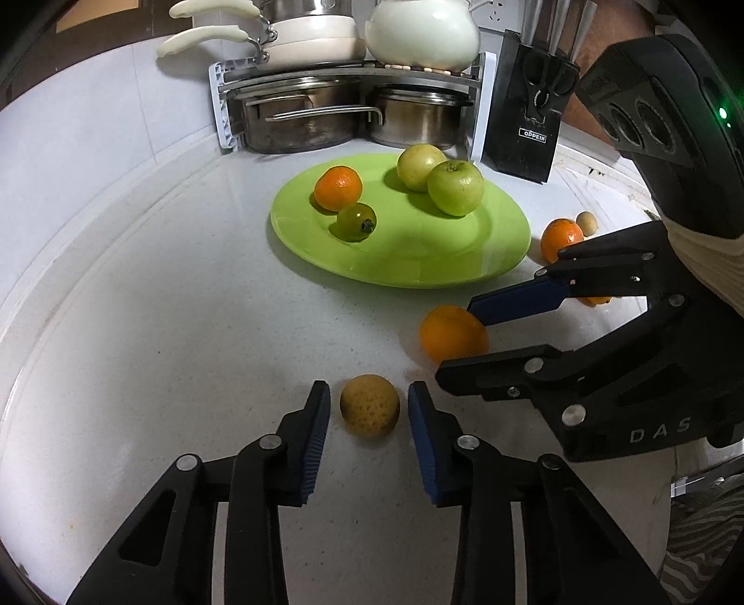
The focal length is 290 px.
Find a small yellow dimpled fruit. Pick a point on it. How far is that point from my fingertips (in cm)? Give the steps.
Where the fingertips would meet: pixel (368, 391), depth ≈ 13.1 cm
Small yellow dimpled fruit: pixel (369, 405), depth ≈ 11.0 cm
Ahead = object depth − fingertip depth = 11.0 − 13.1 = -2.1 cm
Right of the fingertips ≈ 0.0 cm
Down from the fingertips ≈ 0.0 cm
Straight-line distance = √(ahead² + right² + down²) = √((-2.1)² + 0.0² + 0.0²) = 2.1 cm
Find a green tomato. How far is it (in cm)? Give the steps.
Location: (356, 222)
Opposite edges: (336, 222), (375, 222)
Apparent size = 375 − 336 = 39 px
True size ≈ 2.8 cm
Depth = focal length × true size / apparent size = 290 × 2.8 / 39 = 20.8 cm
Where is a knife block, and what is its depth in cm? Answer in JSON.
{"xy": [528, 116], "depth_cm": 26.7}
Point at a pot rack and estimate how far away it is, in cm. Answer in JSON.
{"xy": [356, 70], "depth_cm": 25.4}
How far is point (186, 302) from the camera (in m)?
0.174
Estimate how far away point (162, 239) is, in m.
0.227
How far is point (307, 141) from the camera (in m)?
0.346
